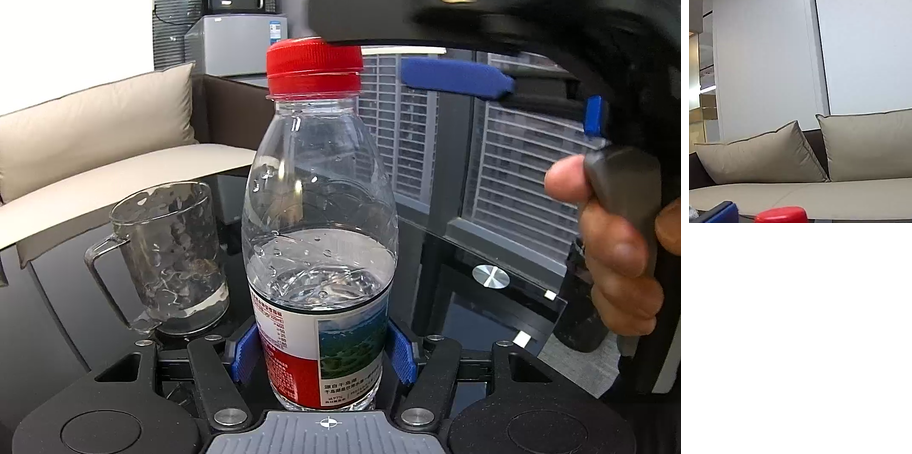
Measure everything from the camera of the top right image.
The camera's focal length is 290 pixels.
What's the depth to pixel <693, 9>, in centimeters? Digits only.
384.8

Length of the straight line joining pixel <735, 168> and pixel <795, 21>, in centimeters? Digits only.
114.9

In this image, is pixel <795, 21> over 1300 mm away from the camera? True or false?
true

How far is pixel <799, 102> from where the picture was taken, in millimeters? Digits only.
2090

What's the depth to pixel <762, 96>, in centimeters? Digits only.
227.2

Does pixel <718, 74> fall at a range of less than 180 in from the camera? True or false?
true

